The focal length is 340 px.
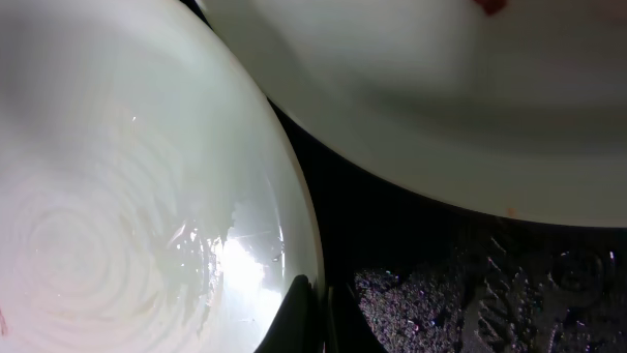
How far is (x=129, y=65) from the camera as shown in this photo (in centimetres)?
9.8

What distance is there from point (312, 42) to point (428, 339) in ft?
0.31

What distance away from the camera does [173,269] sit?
104 mm

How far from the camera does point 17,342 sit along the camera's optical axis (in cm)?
11.7

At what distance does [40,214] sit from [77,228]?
0.01 metres

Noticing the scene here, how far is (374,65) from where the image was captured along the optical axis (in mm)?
88

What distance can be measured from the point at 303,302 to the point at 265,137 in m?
0.04

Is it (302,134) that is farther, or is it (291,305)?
(302,134)

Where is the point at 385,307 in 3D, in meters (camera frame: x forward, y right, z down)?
(0.105, 0.022, 0.041)

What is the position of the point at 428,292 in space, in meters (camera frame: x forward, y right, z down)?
(0.102, 0.035, 0.035)

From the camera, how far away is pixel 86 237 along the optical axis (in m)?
0.11

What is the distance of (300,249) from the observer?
0.303 ft

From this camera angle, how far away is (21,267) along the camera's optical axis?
0.11 meters

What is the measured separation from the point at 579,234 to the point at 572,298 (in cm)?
1.9

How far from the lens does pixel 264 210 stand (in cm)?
9.4

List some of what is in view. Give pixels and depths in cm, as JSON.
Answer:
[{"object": "tray floor", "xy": [478, 293], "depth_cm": 9.9}]
